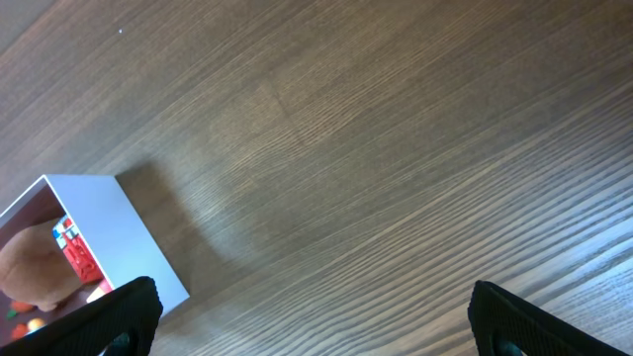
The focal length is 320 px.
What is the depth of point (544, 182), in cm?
31.7
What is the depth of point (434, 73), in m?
0.341
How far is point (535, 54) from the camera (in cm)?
32.0
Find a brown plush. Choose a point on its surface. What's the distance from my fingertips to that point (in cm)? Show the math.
Where the fingertips would meet: pixel (312, 294), depth ≈ 9.5 cm
Brown plush: pixel (41, 281), depth ≈ 35.8 cm
Ahead = object depth - fingertip depth = 35.8 - 9.5 = 26.3 cm
Right of the fingertips ≈ -30.7 cm
Down from the fingertips ≈ 8.3 cm
Straight-line distance = √(ahead² + right² + down²) = √(26.3² + (-30.7)² + 8.3²) = 41.3 cm
